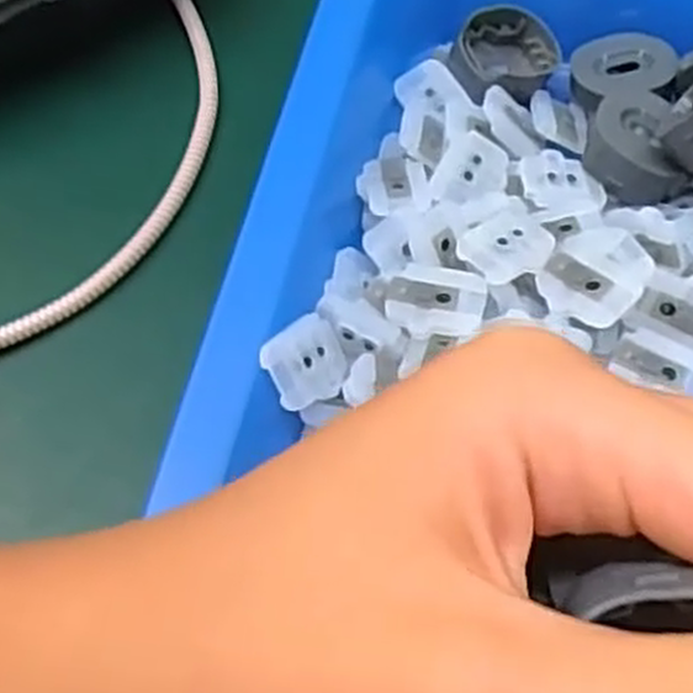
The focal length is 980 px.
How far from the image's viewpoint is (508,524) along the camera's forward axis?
0.12 m

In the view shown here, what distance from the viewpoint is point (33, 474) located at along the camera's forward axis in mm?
219

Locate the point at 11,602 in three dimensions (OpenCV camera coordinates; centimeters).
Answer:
(-4.5, 3.4, 13.3)

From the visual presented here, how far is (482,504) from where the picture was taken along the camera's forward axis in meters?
0.12

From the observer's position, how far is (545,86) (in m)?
0.27

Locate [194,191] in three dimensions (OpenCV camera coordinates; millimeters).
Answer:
(-41, -41, 258)

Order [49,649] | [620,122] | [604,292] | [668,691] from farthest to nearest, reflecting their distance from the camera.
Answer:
1. [620,122]
2. [604,292]
3. [49,649]
4. [668,691]

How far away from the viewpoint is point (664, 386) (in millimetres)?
218

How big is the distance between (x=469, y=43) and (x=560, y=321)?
0.09 meters

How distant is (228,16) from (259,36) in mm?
11

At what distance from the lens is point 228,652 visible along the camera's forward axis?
0.12 m

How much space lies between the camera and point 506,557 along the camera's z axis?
0.393 ft

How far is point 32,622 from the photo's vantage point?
0.430 ft

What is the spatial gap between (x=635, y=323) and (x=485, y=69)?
88 millimetres

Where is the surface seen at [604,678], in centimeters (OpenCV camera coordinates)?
(2.7, 3.5, 10.6)

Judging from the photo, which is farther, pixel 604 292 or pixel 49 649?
pixel 604 292

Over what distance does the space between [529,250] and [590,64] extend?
6.8cm

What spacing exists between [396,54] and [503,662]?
0.636ft

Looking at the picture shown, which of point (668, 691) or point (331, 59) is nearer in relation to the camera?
point (668, 691)

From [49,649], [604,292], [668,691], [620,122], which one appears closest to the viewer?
[668,691]

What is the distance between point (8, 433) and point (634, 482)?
0.502 ft

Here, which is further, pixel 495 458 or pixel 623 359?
pixel 623 359

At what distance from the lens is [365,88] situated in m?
0.25
